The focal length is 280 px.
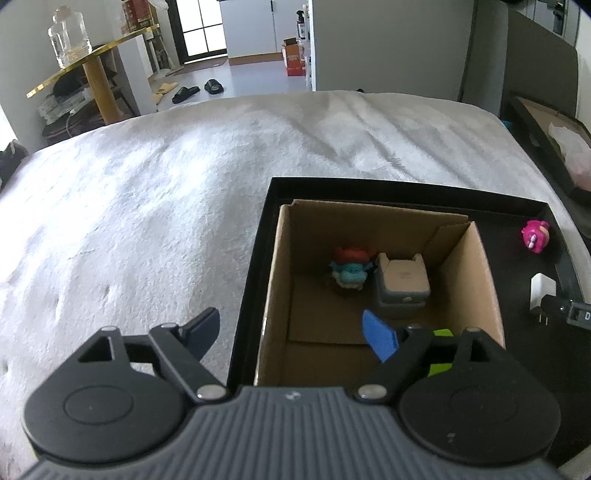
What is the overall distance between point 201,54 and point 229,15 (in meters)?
0.85

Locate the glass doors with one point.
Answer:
(201,31)

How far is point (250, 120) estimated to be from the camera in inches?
19.63

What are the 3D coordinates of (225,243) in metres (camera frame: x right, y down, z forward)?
(-0.076, -0.003, 0.306)

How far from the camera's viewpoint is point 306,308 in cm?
24.3

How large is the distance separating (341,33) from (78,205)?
4.650ft

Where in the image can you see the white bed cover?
(147,192)

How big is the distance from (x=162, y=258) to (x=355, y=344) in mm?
234

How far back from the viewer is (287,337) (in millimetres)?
229

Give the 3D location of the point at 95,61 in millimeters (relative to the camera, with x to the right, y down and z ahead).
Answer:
(-717, -671, 634)

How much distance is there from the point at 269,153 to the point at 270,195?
142 millimetres

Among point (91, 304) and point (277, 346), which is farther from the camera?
point (91, 304)

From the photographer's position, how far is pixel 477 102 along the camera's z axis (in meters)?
1.15

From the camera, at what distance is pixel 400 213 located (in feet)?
0.64

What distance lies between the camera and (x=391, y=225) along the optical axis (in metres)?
0.20

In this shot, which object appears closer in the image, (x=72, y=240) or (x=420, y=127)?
(x=72, y=240)

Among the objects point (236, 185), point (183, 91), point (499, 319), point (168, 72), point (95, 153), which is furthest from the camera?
point (168, 72)

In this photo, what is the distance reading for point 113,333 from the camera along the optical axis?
0.264 ft

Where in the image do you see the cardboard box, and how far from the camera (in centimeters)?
[476,266], 17.2 centimeters

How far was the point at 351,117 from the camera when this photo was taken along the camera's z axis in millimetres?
494
